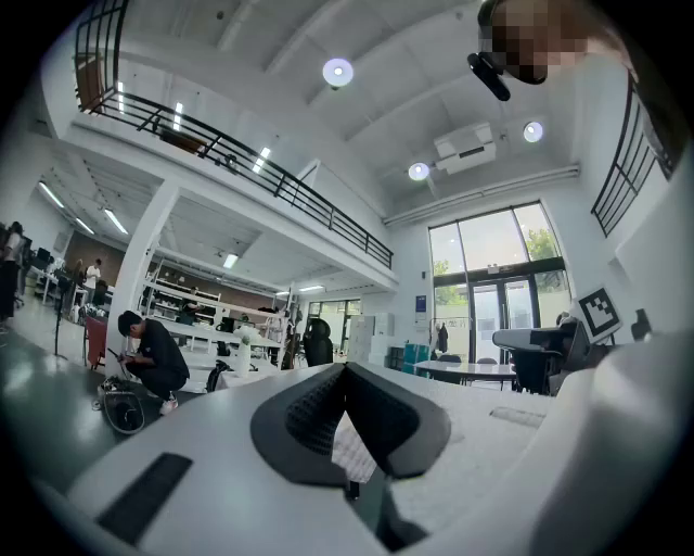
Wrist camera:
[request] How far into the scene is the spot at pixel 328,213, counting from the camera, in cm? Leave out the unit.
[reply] 341.1
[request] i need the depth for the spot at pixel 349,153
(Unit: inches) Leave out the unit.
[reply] 160.8
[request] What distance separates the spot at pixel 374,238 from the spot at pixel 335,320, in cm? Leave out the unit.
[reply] 337.4
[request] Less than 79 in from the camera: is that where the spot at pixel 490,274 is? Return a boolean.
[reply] false
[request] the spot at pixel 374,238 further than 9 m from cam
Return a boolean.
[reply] false
